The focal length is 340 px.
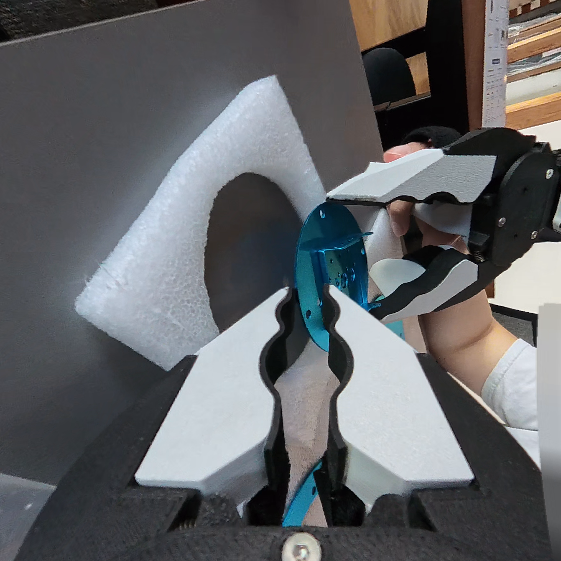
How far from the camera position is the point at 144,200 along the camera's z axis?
114 mm

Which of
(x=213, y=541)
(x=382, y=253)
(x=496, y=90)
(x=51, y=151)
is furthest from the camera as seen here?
(x=496, y=90)

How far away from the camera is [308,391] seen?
156 millimetres

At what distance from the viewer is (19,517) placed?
0.241ft

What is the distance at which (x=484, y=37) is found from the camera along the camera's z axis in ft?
1.485

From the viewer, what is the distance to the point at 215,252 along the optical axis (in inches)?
5.35

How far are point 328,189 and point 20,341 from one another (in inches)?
6.93

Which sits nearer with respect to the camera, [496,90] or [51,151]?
[51,151]

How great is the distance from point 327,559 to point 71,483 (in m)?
0.050

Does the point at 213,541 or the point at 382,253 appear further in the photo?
the point at 382,253

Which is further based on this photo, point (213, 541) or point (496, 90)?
point (496, 90)

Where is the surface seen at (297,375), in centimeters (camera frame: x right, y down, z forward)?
(0.9, 4.6, 15.6)

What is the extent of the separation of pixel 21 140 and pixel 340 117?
19.2 centimetres

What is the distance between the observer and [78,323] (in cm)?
9.4

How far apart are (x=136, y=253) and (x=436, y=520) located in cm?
9.1

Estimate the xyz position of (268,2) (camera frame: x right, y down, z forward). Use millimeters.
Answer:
(-4, -129, 177)

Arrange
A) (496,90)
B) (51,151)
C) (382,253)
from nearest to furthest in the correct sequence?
(51,151)
(382,253)
(496,90)

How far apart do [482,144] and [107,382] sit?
0.206 metres

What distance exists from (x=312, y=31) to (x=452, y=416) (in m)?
0.223

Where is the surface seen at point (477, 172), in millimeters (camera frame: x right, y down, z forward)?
(112, -60, 188)

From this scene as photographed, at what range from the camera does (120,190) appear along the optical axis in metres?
0.108

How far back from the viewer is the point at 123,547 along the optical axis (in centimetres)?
5.2

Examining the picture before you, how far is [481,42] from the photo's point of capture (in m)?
0.460
